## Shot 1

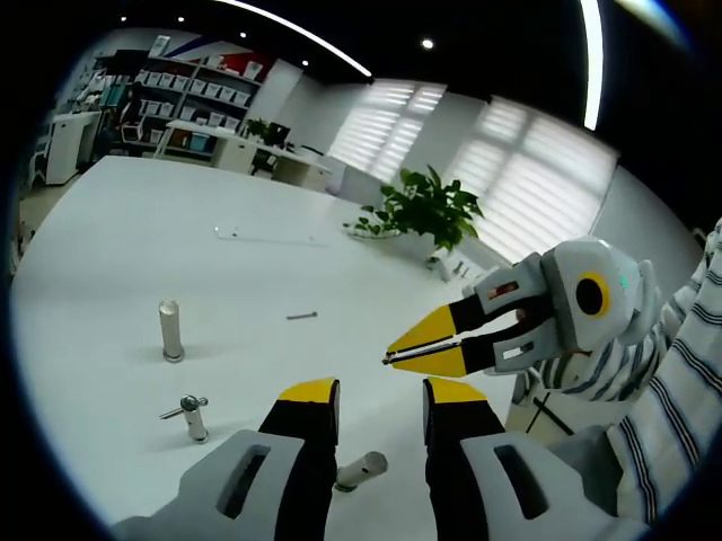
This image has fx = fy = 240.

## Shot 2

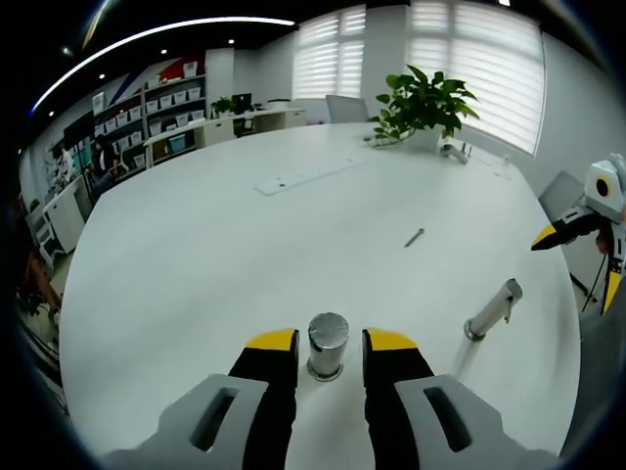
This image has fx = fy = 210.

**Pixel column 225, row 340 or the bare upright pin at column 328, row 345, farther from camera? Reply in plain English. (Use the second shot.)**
Pixel column 225, row 340, I'd say.

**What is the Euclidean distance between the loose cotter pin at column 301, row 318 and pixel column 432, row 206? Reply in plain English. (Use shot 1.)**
I get 0.654 m.

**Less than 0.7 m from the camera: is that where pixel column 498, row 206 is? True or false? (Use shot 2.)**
true

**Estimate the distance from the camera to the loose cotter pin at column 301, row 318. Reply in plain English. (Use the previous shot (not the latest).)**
Close to 0.332 m.

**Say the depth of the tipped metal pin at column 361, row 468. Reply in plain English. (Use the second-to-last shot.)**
Looks like 0.128 m.

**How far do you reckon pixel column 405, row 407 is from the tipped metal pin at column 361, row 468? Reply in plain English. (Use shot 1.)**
roughly 0.161 m

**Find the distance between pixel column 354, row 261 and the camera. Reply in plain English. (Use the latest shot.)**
Roughly 0.219 m from the viewpoint.

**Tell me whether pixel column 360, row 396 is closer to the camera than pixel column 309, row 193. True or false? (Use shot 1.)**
true

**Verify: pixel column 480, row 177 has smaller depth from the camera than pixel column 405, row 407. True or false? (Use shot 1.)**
false

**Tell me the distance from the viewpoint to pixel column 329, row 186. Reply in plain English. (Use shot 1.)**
Its depth is about 3.502 m.

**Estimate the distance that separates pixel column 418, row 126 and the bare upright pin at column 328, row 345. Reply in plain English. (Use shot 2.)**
Close to 0.718 m.

